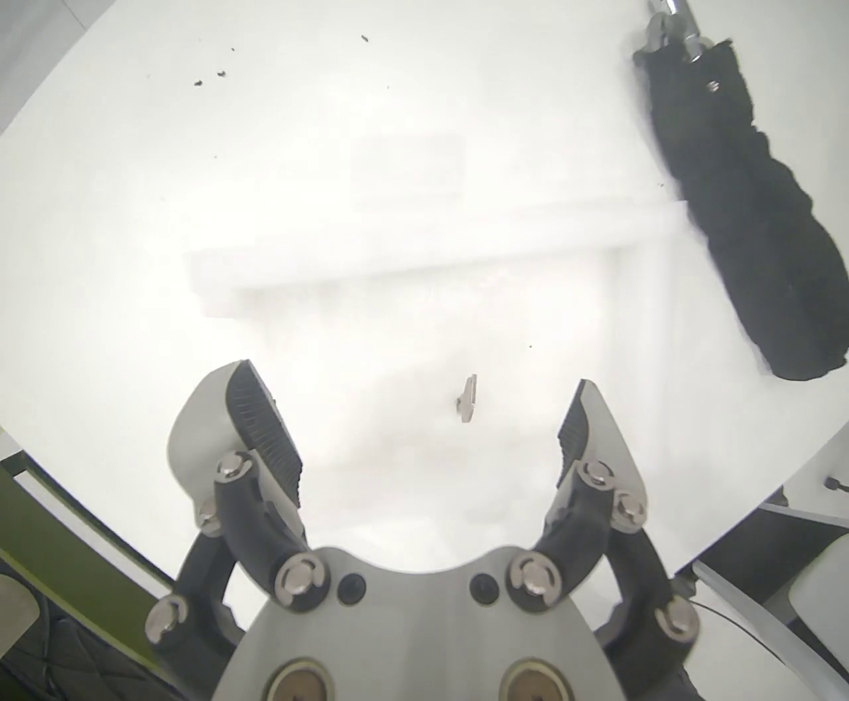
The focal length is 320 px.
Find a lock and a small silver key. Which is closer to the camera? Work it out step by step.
Lock: at (751, 219), depth ≈ 18.2 cm
Small silver key: at (467, 396), depth ≈ 20.2 cm
Comparison: 18.2 < 20.2
Closer to the camera: lock
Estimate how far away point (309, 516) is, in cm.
21.8
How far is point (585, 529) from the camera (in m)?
0.070
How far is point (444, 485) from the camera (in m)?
0.221
